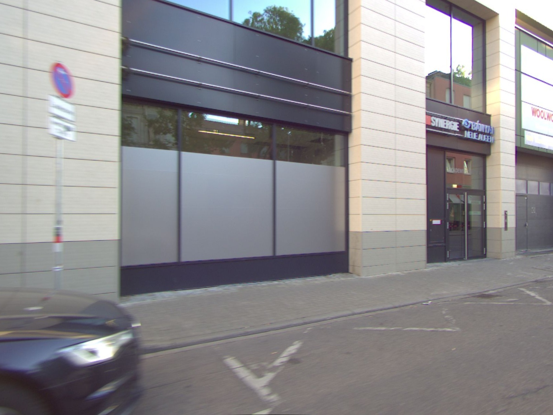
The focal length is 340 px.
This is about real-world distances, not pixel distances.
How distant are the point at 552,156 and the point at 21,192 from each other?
2022cm

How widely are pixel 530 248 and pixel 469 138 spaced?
5385 millimetres

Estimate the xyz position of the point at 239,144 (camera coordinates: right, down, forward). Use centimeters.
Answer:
(-484, -788, 4435)

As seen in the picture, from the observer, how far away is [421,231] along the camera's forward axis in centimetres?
986

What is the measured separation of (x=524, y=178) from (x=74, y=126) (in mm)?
16990

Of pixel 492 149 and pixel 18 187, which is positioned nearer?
pixel 18 187

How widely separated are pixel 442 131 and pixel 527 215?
7296mm

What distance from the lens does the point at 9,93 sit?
5004 millimetres

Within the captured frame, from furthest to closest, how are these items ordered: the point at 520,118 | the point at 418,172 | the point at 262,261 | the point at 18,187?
the point at 520,118 > the point at 418,172 > the point at 262,261 > the point at 18,187

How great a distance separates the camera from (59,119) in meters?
4.13

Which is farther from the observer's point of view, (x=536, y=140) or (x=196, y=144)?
(x=196, y=144)

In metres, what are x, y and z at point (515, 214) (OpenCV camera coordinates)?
(9.89, 0.27, 14.23)

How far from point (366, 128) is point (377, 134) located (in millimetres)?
431

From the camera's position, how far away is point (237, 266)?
7.37 m

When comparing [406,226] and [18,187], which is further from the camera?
[406,226]

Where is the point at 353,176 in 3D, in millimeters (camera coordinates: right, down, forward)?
(1980, -769, 8761)

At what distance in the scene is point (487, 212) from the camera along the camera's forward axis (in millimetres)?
12335

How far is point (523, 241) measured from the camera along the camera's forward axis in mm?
14577

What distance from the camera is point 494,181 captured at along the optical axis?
39.8 feet

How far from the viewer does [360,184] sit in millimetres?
8649

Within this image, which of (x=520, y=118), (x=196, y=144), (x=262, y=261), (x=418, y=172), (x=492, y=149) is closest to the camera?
(x=262, y=261)

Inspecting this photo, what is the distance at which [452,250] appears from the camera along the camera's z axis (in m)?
13.5

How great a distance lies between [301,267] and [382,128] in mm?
4146
